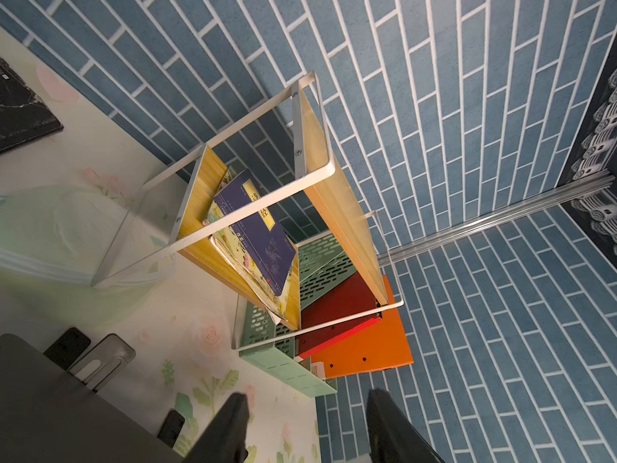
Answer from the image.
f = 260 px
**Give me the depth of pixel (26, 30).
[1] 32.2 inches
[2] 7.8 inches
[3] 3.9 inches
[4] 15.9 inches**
4

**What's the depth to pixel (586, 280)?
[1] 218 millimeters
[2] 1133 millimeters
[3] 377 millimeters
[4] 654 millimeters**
4

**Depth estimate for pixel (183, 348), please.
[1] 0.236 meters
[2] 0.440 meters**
2

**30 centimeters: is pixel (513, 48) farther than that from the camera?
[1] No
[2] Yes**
2

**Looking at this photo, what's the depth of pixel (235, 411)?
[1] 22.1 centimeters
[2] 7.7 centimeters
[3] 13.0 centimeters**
2

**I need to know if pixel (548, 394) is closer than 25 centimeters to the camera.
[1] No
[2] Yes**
1

